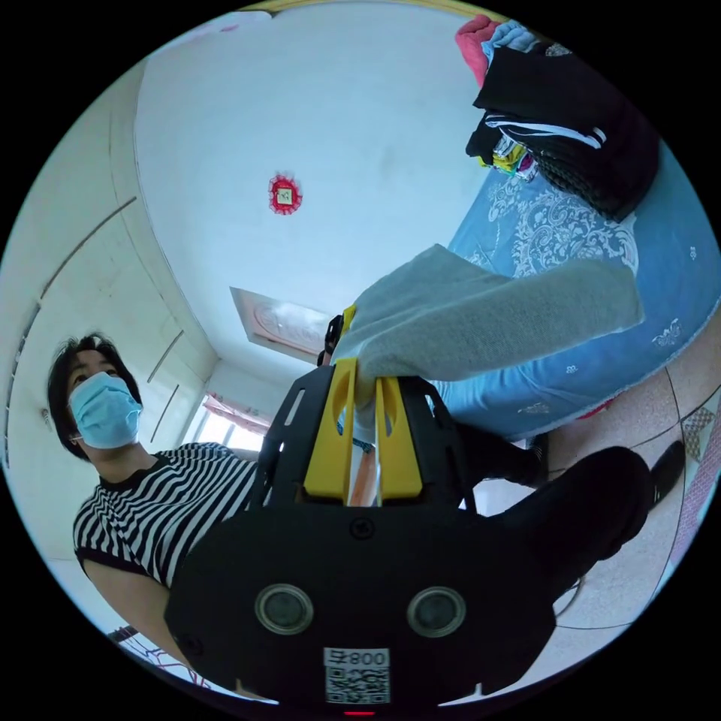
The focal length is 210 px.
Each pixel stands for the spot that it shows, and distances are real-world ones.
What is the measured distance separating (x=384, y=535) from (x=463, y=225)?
46.61 inches

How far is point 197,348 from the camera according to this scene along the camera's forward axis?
2.656 m

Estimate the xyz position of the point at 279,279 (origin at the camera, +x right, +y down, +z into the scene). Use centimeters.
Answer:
(-68.2, -72.5, 155.1)

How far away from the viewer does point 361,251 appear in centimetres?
120.9

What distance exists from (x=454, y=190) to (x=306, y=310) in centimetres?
154.3

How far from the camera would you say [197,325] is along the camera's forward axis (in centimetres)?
247.6

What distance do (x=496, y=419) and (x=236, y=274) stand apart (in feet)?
6.851

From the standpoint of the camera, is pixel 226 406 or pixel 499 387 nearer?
pixel 499 387

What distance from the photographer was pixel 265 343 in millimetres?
2559

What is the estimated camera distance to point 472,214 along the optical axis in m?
0.743

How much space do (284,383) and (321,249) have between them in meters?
2.618

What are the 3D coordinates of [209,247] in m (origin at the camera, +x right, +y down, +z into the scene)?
(-1.302, -1.027, 1.343)

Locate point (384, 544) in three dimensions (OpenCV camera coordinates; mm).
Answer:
(5, 43, 41)

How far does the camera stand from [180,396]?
257.7cm

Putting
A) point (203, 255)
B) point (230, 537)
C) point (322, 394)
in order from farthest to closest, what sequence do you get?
point (203, 255), point (322, 394), point (230, 537)

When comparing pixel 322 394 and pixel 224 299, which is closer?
pixel 322 394

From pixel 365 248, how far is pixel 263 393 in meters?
2.922

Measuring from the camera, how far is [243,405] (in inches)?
123.48

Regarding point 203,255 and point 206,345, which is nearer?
point 203,255

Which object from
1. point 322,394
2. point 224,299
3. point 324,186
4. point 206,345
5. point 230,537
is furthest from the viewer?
point 206,345

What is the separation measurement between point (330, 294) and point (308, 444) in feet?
5.408

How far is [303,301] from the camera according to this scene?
1722 mm

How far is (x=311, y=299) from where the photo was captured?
5.512 feet
